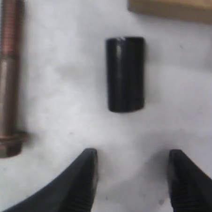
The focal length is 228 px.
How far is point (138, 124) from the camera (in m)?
0.121
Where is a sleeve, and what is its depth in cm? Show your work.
Pixel: (124, 74)
Opposite edges: (125, 36), (125, 112)
Apparent size = 112 - 36 = 76 px
Physical size ~ 3.3 cm
Distance = focal length * physical size / apparent size = 228 * 3.3 / 76 = 9.9 cm
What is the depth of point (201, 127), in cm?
12.4
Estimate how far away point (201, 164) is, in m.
0.129
